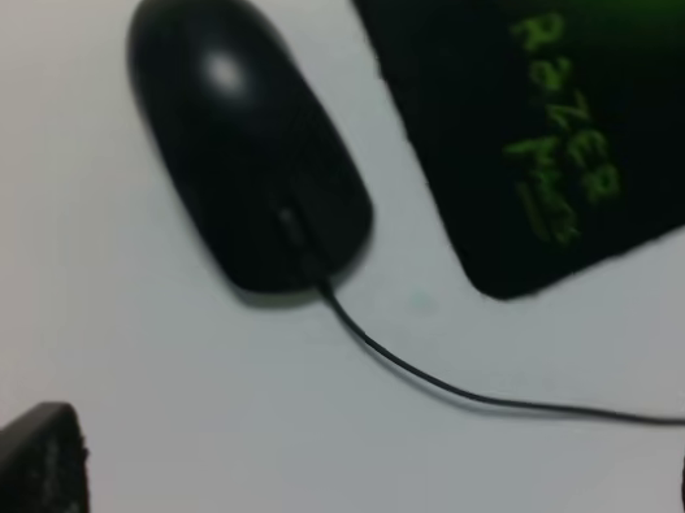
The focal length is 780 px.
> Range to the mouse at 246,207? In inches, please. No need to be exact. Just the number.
10
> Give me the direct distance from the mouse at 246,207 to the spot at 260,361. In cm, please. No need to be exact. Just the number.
7
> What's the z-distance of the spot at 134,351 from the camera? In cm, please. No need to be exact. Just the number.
29
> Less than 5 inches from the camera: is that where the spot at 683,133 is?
no
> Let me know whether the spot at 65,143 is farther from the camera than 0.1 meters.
yes
